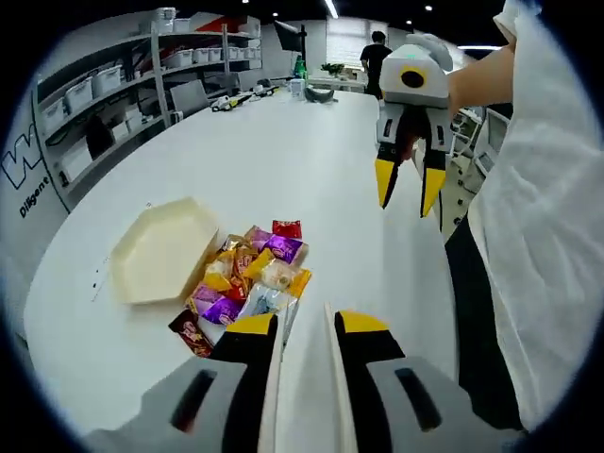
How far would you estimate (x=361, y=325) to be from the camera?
87mm

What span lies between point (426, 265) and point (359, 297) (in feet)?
0.395

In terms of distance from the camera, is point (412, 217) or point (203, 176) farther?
point (203, 176)

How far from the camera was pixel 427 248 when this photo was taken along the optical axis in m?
0.275

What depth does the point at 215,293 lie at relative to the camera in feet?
0.672

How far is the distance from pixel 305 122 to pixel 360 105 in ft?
1.798

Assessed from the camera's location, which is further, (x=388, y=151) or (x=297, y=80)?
(x=297, y=80)

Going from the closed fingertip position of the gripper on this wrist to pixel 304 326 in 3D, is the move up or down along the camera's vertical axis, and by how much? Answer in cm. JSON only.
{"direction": "down", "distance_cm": 6.1}

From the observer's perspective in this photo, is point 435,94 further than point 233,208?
No

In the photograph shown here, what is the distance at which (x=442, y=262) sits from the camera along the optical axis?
25.4 cm

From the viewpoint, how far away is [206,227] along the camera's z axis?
0.938 feet

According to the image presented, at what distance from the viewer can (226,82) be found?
2.530 m

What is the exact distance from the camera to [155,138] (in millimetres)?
747

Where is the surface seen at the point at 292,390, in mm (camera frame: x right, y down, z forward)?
(-14, 166, 151)

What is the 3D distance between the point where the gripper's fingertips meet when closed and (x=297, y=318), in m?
0.101

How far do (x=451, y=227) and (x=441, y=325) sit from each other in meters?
1.535

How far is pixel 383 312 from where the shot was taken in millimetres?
210

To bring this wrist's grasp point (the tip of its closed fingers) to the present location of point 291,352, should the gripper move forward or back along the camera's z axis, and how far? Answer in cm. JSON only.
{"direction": "forward", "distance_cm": 5.7}

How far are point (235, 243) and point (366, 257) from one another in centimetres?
18.8

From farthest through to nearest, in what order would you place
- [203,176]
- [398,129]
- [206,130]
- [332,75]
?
[332,75]
[206,130]
[203,176]
[398,129]

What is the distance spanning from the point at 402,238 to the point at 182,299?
0.324m

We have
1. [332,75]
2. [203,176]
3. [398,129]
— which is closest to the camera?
[398,129]

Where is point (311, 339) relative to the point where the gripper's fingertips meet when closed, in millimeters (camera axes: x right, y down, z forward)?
(9, 73, 68)

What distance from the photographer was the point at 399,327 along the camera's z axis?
0.194 meters

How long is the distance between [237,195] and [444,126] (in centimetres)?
35.2

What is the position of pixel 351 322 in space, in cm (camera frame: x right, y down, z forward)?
(2.3, 4.9, 9.1)

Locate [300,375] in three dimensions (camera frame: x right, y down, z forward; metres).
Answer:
(-0.005, 0.153, 0.163)
